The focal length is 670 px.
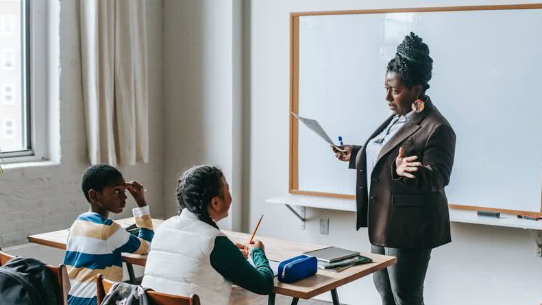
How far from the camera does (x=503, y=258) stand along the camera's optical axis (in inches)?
150

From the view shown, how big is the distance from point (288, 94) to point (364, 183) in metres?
1.00

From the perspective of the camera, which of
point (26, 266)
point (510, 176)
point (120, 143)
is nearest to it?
point (26, 266)

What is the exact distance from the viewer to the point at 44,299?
2258 mm

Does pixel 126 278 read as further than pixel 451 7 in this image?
Yes

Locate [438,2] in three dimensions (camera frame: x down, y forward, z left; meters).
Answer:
(-0.87, 3.89, -0.97)

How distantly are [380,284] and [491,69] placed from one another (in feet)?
4.39

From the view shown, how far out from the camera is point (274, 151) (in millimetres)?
4598

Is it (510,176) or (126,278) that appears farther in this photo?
(126,278)

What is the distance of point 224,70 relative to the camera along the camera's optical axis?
4.67m

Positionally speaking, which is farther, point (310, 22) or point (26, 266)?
point (310, 22)

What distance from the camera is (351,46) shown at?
13.7ft

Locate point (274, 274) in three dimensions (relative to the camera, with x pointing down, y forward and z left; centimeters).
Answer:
(46, 254, -1)

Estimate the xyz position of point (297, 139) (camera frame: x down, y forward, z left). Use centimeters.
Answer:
(-9, 444, -17)

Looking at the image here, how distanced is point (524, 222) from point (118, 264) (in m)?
2.15

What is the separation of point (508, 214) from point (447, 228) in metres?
0.45

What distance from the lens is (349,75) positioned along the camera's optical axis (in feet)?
13.7

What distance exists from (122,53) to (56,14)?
51cm

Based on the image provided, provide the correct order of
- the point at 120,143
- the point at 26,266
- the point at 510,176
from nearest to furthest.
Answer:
the point at 26,266
the point at 510,176
the point at 120,143

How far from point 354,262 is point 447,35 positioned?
1.71m

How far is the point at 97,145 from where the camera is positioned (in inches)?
172

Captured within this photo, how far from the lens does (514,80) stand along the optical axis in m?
3.67

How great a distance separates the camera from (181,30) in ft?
16.0
